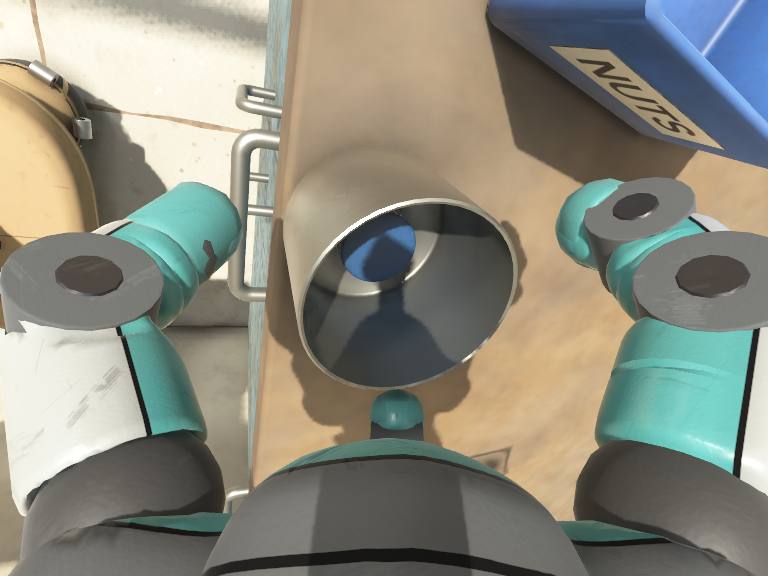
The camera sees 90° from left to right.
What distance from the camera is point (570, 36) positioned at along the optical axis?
11.1 cm

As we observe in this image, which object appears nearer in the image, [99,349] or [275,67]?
[99,349]

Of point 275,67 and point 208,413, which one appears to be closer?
point 275,67

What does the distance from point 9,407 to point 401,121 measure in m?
0.137

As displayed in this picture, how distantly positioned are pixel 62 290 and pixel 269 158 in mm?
511

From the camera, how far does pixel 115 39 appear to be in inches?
29.71

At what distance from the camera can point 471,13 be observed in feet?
0.440

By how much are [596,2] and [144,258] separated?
11.6cm

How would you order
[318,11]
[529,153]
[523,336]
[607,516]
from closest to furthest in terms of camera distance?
[607,516], [318,11], [529,153], [523,336]

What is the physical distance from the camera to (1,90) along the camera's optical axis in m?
0.579

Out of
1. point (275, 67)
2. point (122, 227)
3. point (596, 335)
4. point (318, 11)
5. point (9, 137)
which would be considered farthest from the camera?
point (9, 137)

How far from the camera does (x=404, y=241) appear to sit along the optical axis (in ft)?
0.504

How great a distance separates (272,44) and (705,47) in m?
0.567

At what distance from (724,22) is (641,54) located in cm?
10.8

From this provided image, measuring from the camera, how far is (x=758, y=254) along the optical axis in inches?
2.48

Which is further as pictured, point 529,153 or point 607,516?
point 529,153

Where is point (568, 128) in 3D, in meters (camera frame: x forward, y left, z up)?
(0.170, -0.081, 0.070)

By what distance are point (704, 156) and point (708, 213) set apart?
4.2 centimetres

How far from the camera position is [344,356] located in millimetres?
141

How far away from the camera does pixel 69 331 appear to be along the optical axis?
0.060 metres

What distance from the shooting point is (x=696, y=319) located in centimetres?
6.1

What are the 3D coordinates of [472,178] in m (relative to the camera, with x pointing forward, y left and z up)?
(0.170, -0.039, 0.048)

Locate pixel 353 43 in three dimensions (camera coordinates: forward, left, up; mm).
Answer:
(129, 10, 82)
